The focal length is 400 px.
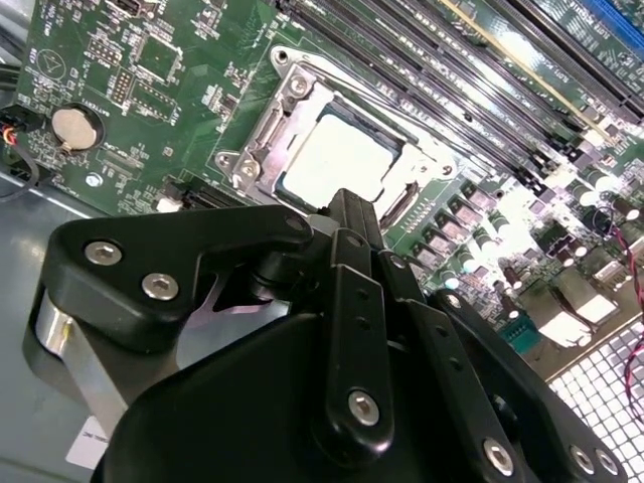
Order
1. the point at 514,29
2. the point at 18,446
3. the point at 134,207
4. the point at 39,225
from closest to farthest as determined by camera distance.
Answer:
the point at 18,446, the point at 514,29, the point at 39,225, the point at 134,207

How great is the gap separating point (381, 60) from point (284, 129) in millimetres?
52

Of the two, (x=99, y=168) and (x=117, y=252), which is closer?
(x=117, y=252)

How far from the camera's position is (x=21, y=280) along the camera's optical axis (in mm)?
165

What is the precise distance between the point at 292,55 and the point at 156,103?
68 millimetres

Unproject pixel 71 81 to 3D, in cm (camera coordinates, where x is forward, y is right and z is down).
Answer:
(18.1, -11.4, -7.2)

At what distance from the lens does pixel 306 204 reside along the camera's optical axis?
0.674 feet

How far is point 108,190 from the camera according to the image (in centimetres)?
20.9

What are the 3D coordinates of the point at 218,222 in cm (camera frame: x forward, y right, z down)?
(9.9, -2.5, -0.4)

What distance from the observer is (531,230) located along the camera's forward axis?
0.709 feet

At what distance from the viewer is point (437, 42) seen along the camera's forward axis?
0.546 ft

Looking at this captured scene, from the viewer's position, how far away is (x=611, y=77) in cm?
16.8

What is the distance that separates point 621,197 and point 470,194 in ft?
0.266

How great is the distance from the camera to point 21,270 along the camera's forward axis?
168 millimetres

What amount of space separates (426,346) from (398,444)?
2.5cm

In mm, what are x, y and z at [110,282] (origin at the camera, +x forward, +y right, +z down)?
(69, -37, 8)

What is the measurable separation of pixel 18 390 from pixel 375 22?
192 mm

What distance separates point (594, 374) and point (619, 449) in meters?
0.036

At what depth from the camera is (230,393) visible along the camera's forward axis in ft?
0.213

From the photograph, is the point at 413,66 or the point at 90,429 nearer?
the point at 90,429

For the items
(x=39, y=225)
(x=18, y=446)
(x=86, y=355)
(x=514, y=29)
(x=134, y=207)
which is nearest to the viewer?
(x=86, y=355)

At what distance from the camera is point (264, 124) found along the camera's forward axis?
0.602ft

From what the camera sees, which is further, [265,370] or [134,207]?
[134,207]
